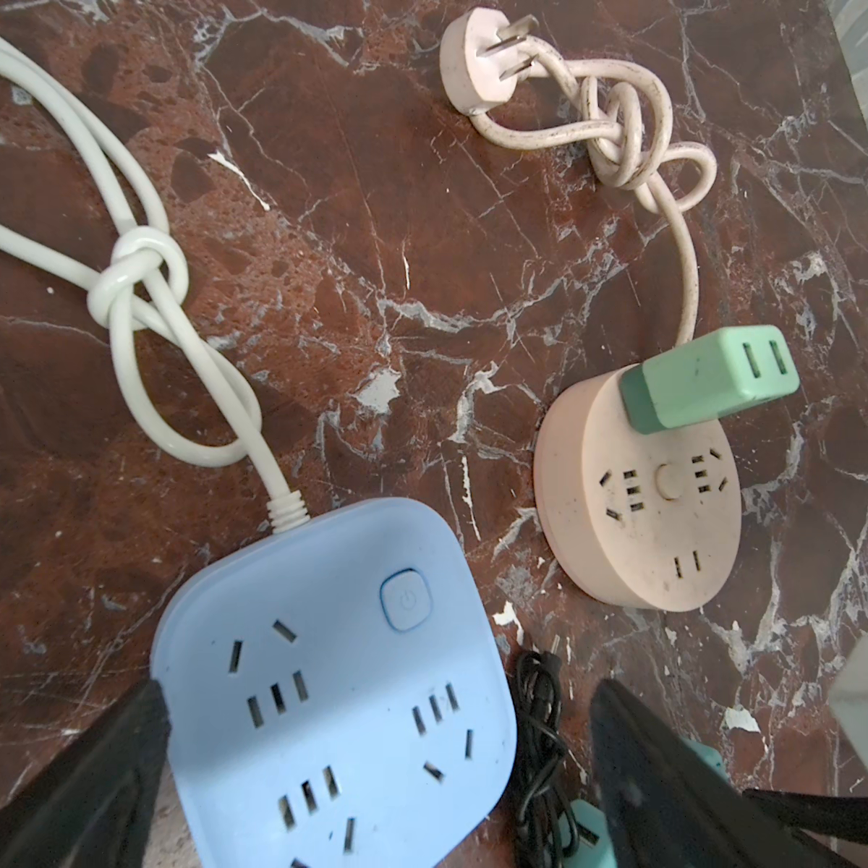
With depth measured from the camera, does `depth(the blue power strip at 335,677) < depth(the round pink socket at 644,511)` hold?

Yes

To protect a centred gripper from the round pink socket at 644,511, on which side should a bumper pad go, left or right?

Right

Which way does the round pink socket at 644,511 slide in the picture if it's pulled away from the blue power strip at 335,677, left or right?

Right

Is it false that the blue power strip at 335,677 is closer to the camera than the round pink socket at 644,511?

No

